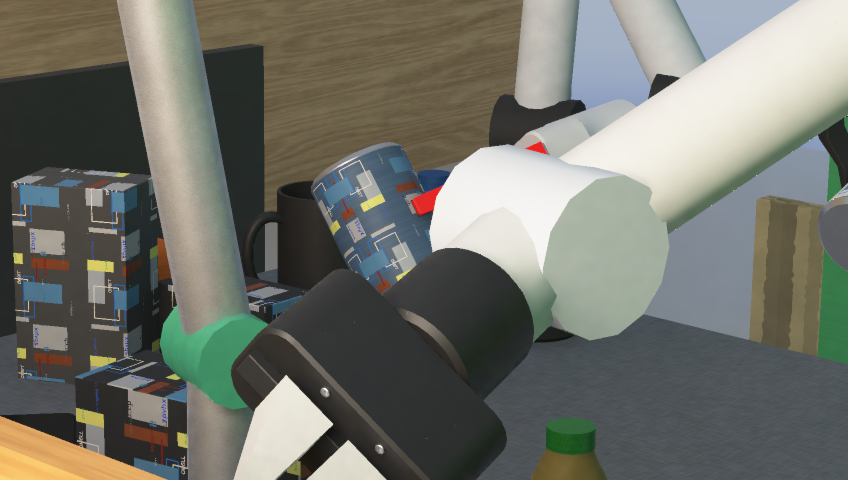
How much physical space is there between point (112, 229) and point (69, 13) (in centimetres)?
325.1

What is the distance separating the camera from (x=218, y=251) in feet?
4.040

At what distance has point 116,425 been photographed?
1464mm

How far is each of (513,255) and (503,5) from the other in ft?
17.422

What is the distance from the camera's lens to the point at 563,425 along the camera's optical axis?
1256 millimetres

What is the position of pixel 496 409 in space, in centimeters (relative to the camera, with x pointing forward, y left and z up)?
(162.6, -5.7, -13.3)

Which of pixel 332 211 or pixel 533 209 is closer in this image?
pixel 533 209

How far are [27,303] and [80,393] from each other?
0.699 feet

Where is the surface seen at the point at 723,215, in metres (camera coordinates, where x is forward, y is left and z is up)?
(5.542, -0.800, 0.065)

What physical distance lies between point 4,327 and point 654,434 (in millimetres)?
726

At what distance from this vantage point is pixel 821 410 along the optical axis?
1.634 m

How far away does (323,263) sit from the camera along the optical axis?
6.002 ft

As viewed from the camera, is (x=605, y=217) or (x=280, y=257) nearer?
(x=605, y=217)

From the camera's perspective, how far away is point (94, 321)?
165.4 centimetres

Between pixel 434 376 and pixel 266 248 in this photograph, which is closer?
pixel 434 376

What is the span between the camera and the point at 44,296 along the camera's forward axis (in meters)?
1.662

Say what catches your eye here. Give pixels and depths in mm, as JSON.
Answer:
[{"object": "box", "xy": [83, 270], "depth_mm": 1646}]

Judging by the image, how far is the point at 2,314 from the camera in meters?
2.001
